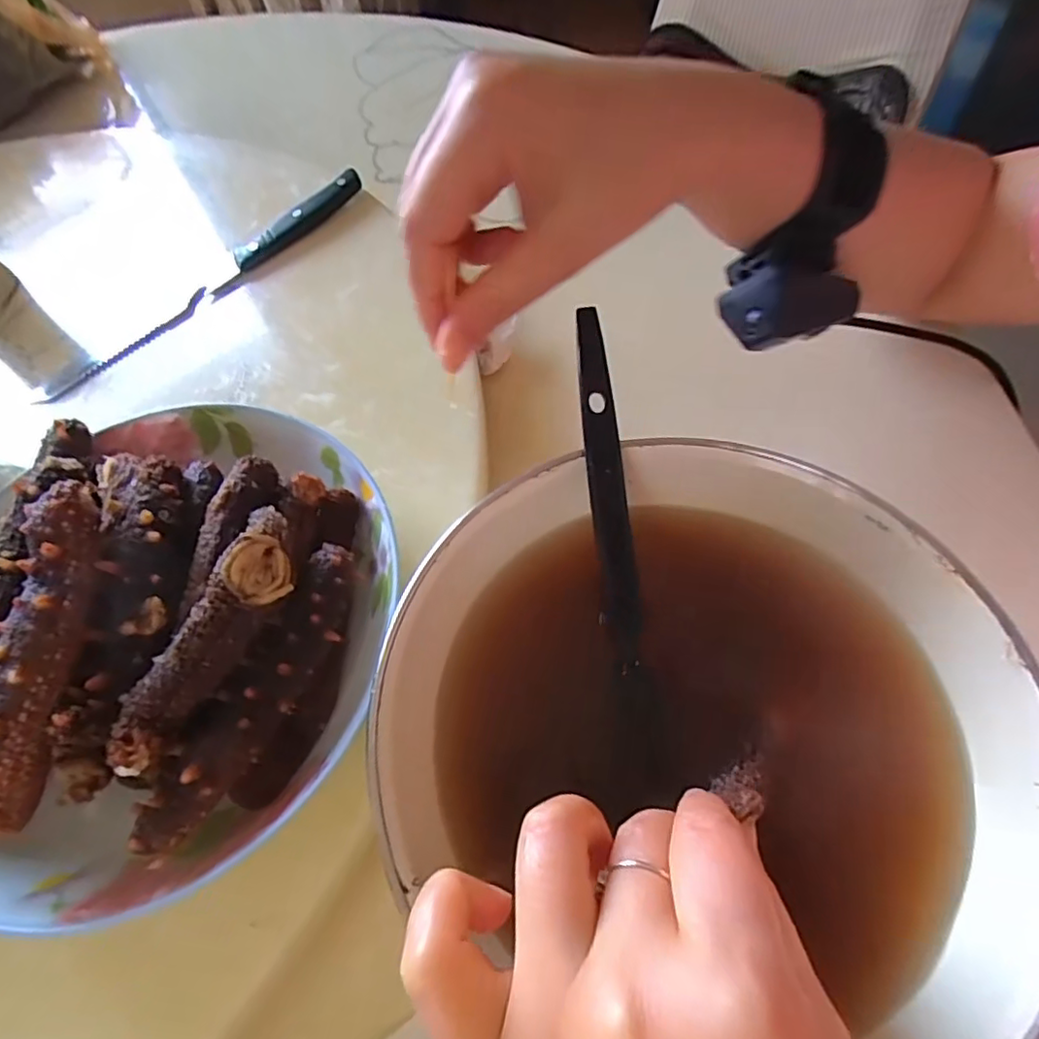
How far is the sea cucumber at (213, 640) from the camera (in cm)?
19.6
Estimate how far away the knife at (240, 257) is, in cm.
37.0
